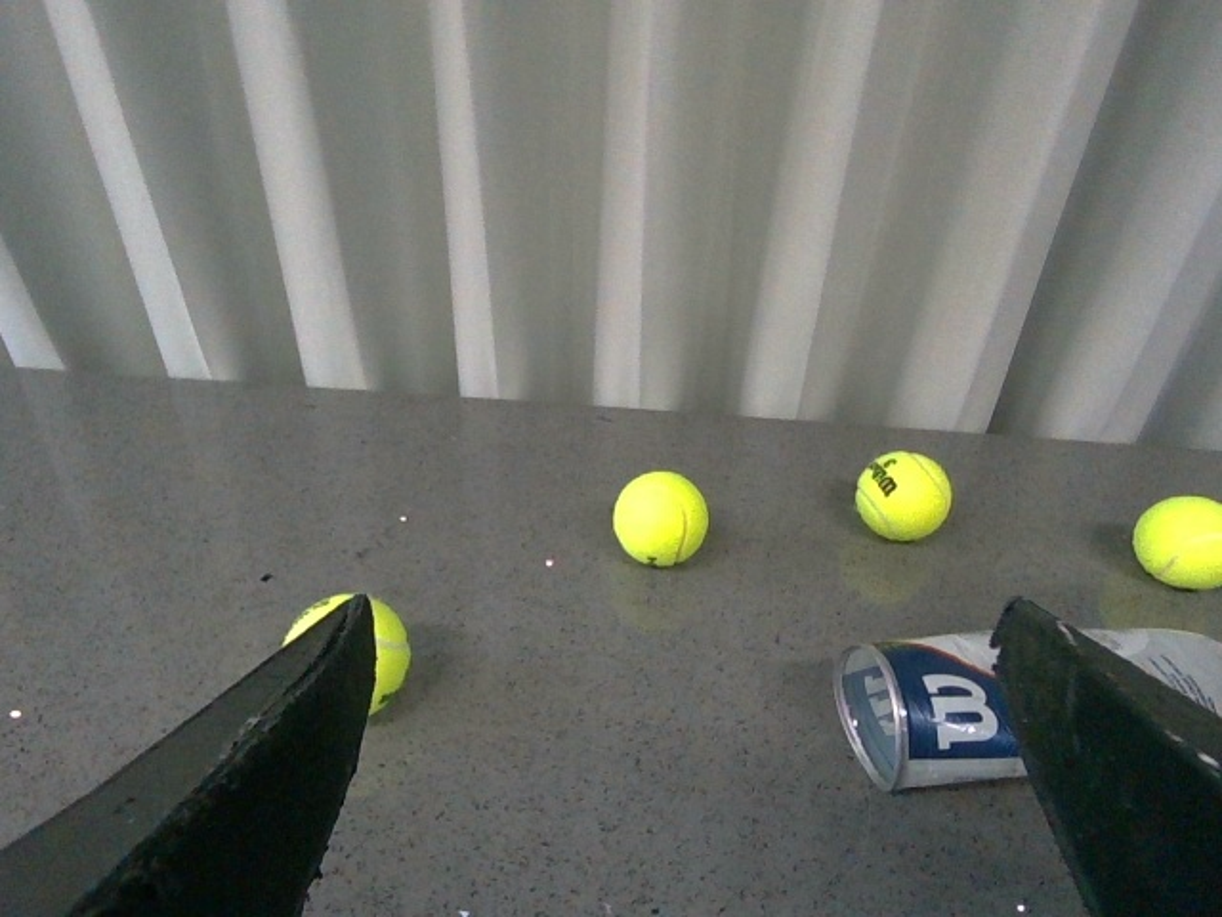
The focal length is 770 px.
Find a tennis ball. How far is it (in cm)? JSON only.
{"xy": [659, 520], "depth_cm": 52.3}
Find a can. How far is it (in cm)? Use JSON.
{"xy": [923, 711], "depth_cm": 37.2}
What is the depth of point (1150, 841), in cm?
7.6
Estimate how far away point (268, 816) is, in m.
0.075
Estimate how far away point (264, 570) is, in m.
0.528
